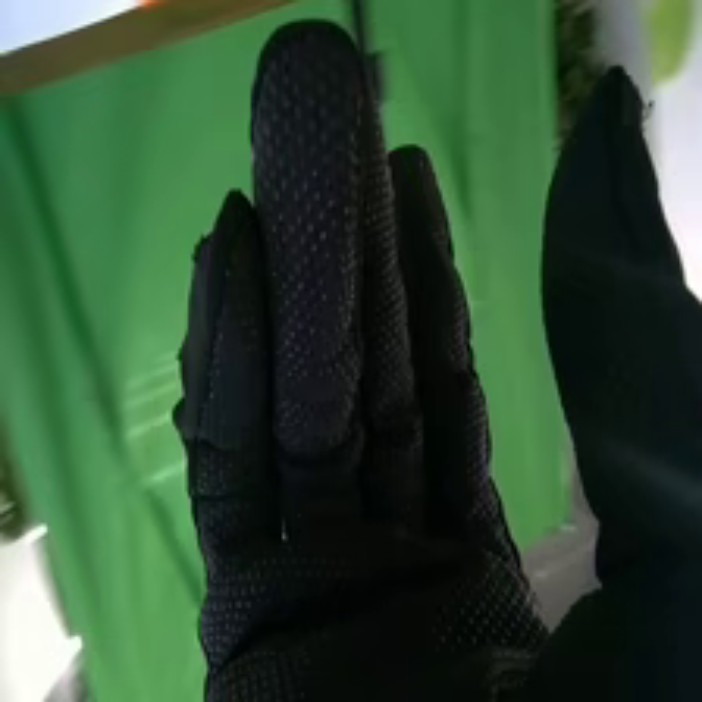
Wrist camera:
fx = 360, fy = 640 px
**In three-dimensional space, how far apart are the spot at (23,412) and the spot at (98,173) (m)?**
I'd say 0.503 meters.

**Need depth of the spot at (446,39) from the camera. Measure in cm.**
It's 117.1 centimeters away.

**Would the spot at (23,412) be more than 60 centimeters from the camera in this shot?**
Yes.

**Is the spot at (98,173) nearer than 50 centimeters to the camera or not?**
No.

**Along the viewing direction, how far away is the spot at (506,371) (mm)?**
Close to 1344 millimeters.

